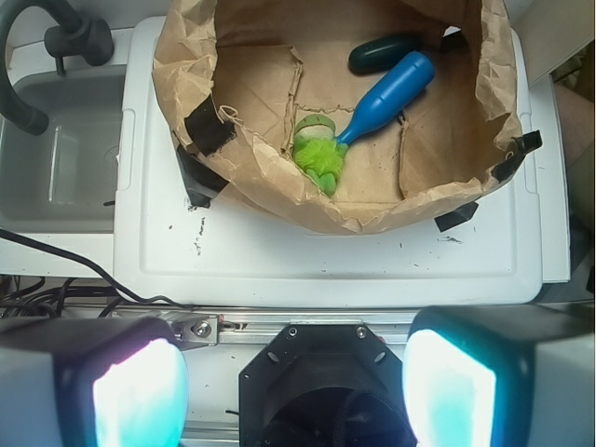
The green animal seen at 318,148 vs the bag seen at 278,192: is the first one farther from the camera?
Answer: Yes
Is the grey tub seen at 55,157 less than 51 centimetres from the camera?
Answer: Yes
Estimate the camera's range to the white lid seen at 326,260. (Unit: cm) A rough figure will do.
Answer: About 29 centimetres
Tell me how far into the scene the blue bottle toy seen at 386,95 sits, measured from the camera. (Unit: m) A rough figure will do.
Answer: About 0.27 metres
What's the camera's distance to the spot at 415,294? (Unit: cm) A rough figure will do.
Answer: About 28 centimetres
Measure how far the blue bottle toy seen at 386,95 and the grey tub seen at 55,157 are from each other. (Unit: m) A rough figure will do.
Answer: About 0.42 metres
